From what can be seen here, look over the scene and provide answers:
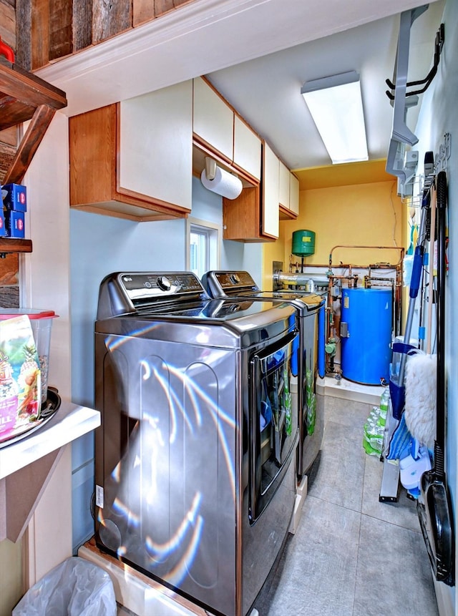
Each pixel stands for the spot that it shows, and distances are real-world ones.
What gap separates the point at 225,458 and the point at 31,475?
1.97ft

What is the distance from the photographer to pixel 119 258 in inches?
67.4

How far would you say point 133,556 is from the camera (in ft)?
4.33

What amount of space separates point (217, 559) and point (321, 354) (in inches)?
57.6

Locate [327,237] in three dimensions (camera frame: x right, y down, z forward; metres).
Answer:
(1.37, -0.98, 4.55)

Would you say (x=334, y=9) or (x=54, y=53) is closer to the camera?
(x=334, y=9)

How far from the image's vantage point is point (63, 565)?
1.30 meters

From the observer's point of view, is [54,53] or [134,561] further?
[134,561]

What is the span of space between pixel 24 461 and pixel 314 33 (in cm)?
123

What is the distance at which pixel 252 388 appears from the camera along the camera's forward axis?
112cm

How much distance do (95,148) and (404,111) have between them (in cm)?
153

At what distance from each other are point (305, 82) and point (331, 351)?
9.57 ft

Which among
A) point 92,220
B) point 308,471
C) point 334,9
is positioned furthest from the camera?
point 308,471

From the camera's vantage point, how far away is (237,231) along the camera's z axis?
2.84m

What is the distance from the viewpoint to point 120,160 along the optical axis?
4.18 ft

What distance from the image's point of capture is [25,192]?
1043 mm

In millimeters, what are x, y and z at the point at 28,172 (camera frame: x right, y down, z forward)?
(-708, -479, 1156)

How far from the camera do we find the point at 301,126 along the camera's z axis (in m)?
2.62

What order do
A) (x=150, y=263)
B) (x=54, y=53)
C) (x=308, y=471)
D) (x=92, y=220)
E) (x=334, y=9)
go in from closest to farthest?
(x=334, y=9)
(x=54, y=53)
(x=92, y=220)
(x=150, y=263)
(x=308, y=471)

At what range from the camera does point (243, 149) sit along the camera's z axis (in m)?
2.45

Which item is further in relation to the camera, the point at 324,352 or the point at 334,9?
the point at 324,352

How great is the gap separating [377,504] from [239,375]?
1664 millimetres

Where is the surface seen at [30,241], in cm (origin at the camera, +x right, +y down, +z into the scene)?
(-63, -21, 104)
